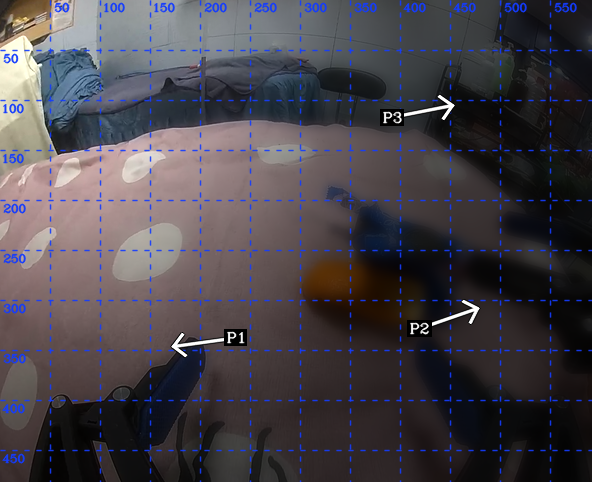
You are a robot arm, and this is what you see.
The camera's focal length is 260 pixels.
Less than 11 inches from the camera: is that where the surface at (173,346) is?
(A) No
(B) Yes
(B)
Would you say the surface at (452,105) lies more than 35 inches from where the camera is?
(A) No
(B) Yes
(A)
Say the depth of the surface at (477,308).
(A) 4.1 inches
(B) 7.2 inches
(B)
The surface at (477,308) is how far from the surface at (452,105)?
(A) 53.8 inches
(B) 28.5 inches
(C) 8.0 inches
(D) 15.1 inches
(B)
